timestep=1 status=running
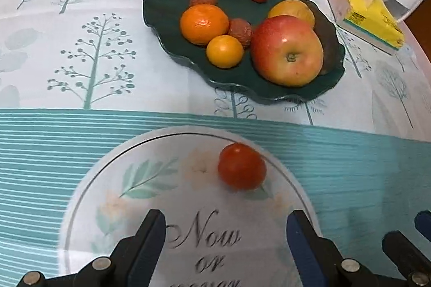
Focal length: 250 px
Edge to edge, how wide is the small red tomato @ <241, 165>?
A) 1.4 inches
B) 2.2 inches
A
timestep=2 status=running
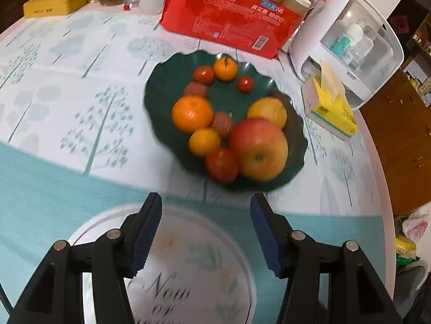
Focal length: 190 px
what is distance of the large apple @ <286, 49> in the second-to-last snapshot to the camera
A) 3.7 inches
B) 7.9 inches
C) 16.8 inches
B
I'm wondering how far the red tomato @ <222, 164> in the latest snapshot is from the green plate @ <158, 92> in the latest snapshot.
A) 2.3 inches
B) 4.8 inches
B
